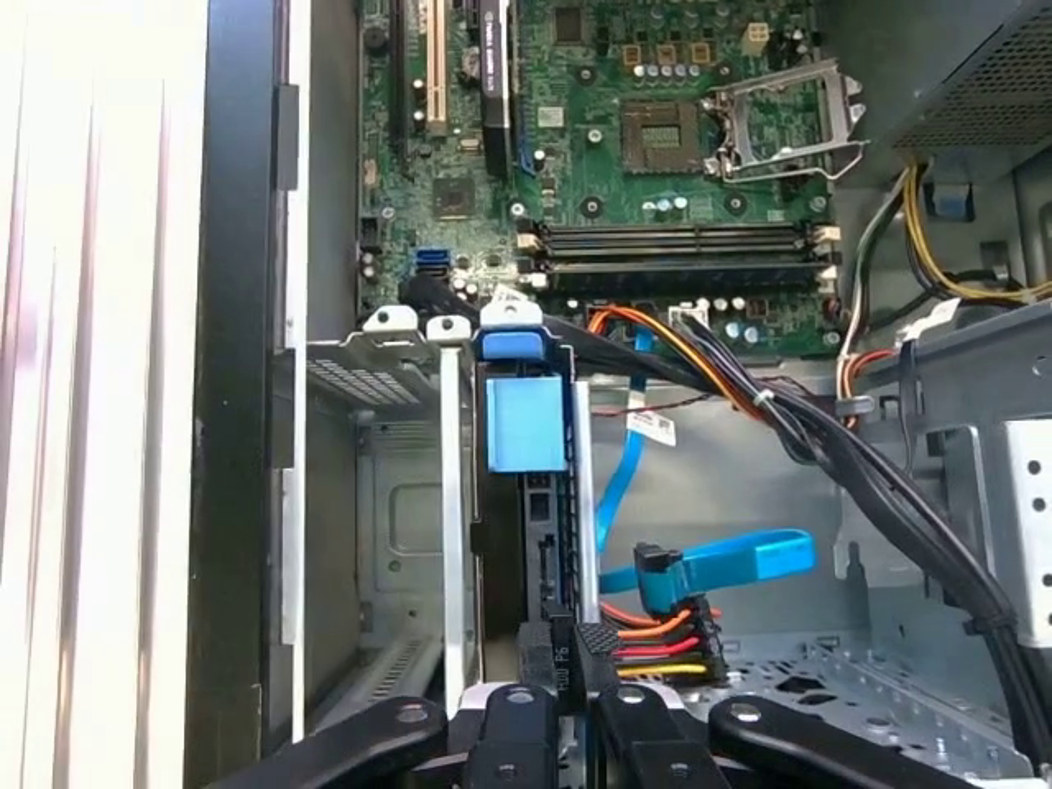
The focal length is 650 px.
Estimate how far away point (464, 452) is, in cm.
18.9
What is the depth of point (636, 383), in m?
0.283
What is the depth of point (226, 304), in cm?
16.8
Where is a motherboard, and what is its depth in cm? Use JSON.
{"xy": [553, 163], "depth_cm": 34.0}
